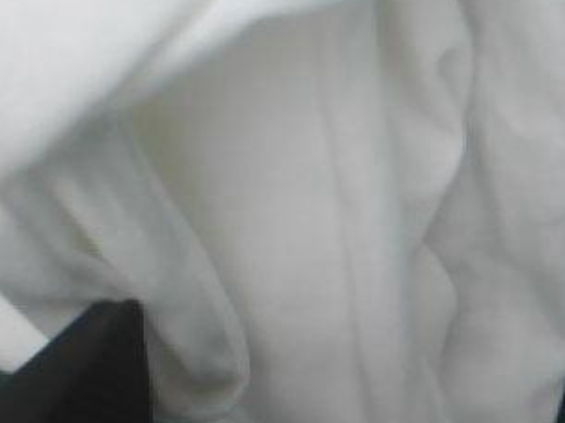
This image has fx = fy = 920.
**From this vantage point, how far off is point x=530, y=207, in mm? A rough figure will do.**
132

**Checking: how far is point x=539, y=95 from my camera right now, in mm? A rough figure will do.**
126

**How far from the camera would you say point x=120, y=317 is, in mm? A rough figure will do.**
115

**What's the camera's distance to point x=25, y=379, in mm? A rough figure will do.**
101

